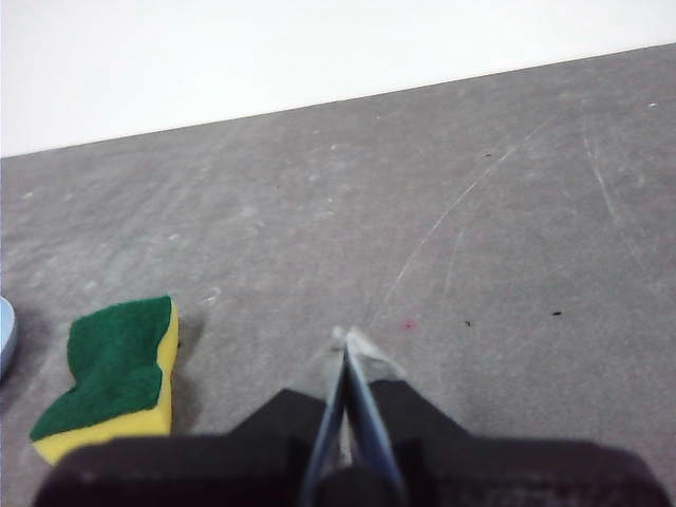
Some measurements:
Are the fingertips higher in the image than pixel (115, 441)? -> Yes
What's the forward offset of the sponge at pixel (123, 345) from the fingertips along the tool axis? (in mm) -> 132
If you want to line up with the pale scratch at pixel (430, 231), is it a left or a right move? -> right
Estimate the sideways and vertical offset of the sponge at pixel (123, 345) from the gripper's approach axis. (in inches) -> left by 5.2, down by 3.3
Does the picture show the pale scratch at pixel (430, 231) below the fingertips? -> No
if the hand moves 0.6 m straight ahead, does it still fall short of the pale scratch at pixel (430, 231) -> No
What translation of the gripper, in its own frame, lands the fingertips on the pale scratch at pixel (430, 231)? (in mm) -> right by 70, down by 54, forward by 257
